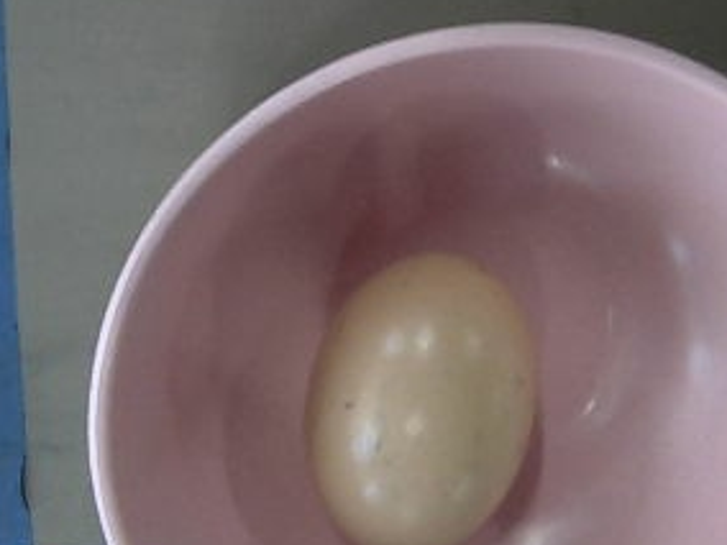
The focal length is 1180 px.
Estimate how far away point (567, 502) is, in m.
0.24
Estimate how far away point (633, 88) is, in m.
0.19
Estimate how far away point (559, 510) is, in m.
0.24
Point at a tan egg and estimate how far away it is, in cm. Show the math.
Location: (423, 374)
Endpoints: (308, 405), (533, 405)
Apparent span = 533 − 308 = 225 px
Real span ≈ 4.2 cm
Depth = focal length × real span / apparent span = 1180 × 4.2 / 225 = 22.0 cm
